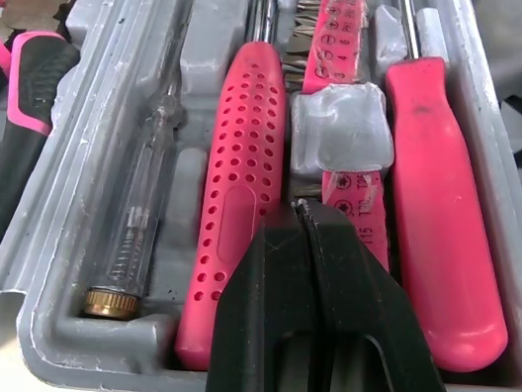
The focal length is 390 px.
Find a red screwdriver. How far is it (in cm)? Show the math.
Pixel: (438, 205)
Opposite edges: (392, 168), (468, 151)
Size in pixels = √((468 − 392)² + (168 − 151)²) = 78 px
Physical size ≈ 2.0 cm
Depth = focal length × physical size / size in pixels = 390 × 2.0 / 78 = 10.0 cm
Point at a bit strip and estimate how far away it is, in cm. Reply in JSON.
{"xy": [334, 37], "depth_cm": 12.7}
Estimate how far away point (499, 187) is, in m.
0.096
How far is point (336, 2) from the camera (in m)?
0.135
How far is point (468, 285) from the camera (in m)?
0.084
